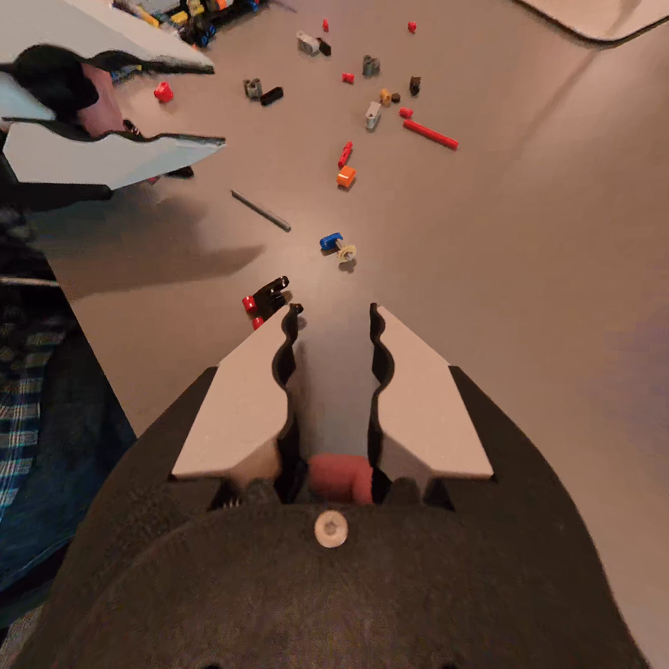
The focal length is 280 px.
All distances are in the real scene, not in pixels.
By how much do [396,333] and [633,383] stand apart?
15.2 cm

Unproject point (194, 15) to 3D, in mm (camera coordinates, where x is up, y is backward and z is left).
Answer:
(306, -269, 134)

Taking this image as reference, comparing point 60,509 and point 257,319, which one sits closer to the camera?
point 257,319

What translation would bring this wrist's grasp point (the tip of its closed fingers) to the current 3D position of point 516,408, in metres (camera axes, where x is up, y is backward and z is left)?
(-0.055, 0.000, -0.098)

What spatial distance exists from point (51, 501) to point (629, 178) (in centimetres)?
50.0

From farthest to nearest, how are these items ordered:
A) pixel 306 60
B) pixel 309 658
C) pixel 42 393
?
pixel 306 60
pixel 42 393
pixel 309 658

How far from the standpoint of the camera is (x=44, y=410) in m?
0.23

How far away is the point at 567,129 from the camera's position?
8.89 inches

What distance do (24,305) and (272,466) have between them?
31.0 cm

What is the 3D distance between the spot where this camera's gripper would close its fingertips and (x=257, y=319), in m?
0.05

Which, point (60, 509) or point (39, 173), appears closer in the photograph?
point (39, 173)

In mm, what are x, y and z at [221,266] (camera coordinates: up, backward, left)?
(45, -186, 75)

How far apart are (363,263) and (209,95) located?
216mm

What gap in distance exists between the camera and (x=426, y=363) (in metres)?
0.09

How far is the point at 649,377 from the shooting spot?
15.6 centimetres

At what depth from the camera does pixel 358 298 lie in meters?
0.18

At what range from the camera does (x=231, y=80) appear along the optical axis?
0.25 meters

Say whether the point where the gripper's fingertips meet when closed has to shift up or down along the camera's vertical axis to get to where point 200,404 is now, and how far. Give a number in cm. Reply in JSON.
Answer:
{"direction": "down", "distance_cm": 3.4}

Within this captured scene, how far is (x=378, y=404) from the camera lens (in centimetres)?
7.9

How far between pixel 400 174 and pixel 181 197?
164mm

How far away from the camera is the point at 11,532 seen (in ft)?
0.66

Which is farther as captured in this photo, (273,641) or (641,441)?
(641,441)

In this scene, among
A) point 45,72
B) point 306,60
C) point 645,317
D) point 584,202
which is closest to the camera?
point 45,72

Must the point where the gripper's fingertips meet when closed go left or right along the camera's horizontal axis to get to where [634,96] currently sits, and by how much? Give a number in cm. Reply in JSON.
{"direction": "right", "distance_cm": 25.4}

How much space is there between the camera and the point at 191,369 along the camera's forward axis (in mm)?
162

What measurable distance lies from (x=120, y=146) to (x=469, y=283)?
0.21m

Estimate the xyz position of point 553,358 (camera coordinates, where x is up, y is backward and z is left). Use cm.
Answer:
(-1.4, -16.1, -12.6)
